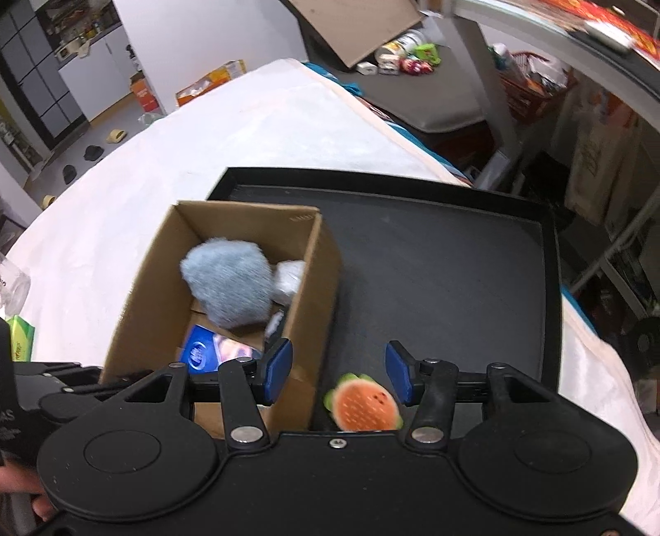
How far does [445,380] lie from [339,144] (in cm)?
39.2

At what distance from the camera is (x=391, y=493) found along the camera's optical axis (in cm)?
4.1

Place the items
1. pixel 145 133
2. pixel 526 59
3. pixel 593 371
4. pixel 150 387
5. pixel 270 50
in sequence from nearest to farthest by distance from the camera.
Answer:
pixel 150 387
pixel 593 371
pixel 526 59
pixel 145 133
pixel 270 50

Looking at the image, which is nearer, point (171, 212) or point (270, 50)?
point (171, 212)

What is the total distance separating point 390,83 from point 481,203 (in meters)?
0.411

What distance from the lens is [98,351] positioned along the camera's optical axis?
0.968ft

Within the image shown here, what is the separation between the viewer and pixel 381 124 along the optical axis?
0.411 meters

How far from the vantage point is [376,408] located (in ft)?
0.717

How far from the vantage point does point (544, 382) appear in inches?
8.62

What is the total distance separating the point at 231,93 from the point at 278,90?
125mm

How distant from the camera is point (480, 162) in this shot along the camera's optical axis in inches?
26.18

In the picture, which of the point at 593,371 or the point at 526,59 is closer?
the point at 593,371

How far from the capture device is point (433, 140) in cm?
44.9

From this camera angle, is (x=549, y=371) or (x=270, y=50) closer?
(x=549, y=371)

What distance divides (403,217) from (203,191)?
28.5cm

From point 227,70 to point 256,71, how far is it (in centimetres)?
84.5

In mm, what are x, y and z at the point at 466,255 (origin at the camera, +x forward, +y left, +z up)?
(296, -132, 19)

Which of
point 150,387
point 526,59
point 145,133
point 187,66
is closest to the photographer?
point 150,387

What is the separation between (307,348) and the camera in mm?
216

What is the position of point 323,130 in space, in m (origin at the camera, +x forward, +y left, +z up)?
(0.432, 0.023, 0.219)

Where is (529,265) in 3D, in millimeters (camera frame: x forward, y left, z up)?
(279, -203, 9)

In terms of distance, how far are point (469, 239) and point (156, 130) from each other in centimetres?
67.4

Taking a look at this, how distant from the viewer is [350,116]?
1.432ft
